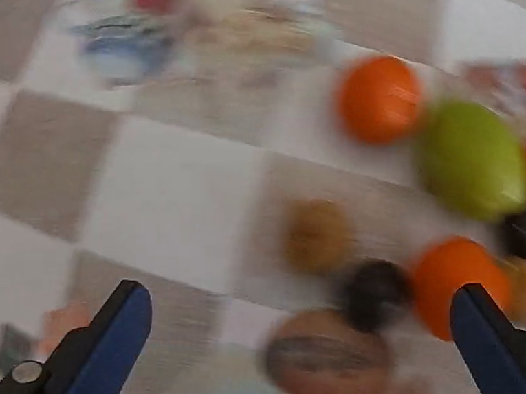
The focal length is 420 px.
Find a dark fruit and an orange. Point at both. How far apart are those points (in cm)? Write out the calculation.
Dark fruit: at (373, 291), depth ~ 13.8 cm
Orange: at (447, 274), depth ~ 13.1 cm
Offset across the image ~ 2.5 cm
Depth offset = 13.8 - 13.1 = 0.7 cm
Total distance = sqrt(offset across the image**2 + depth offset**2) = sqrt(2.5**2 + 0.7**2) = 2.6 cm
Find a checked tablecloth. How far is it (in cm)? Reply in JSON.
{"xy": [179, 165], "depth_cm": 16.9}
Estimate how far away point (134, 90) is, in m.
0.178
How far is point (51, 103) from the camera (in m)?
0.173
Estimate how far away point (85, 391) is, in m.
0.067
